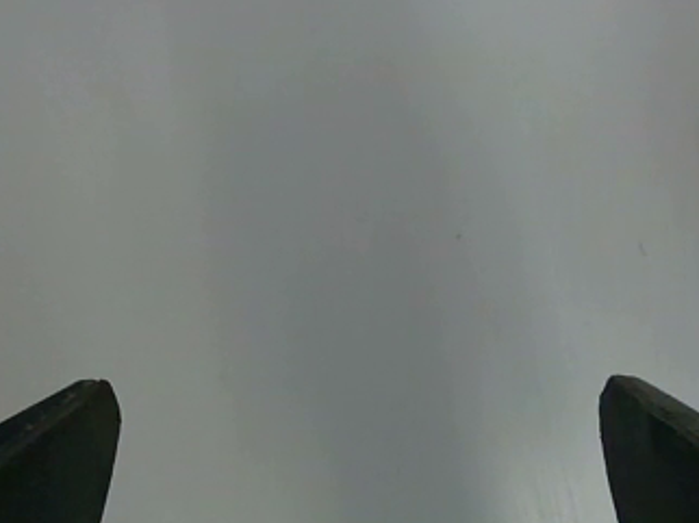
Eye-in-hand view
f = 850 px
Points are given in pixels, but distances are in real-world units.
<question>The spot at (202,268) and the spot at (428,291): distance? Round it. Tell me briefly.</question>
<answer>~0.12 m</answer>
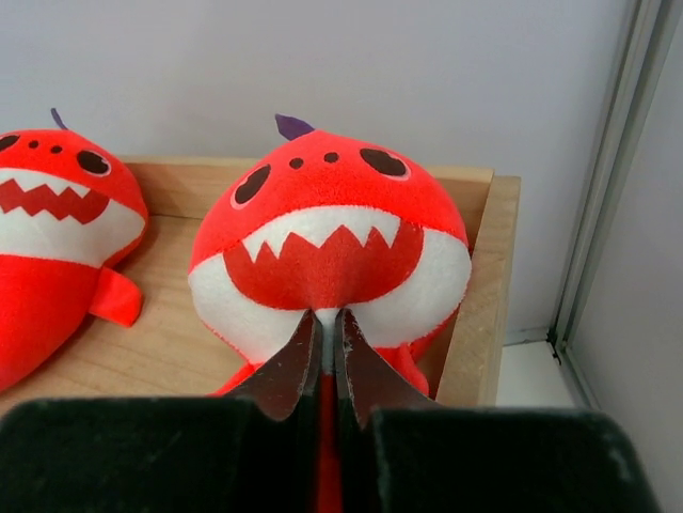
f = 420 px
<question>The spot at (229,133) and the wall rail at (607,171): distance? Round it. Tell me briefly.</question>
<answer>~0.42 m</answer>
